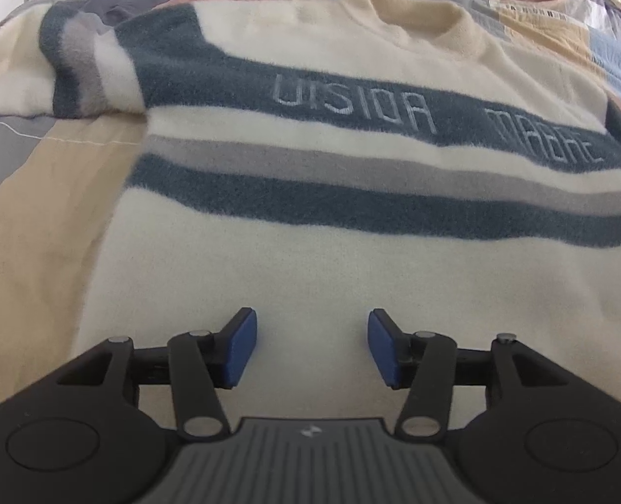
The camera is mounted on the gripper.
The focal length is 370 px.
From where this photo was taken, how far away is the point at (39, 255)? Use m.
0.184 meters
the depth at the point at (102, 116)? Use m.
0.263 meters
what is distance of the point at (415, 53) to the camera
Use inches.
14.5 inches
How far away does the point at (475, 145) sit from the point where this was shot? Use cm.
27.0 centimeters
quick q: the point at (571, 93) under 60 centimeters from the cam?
yes
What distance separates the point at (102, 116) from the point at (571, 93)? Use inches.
21.2 inches
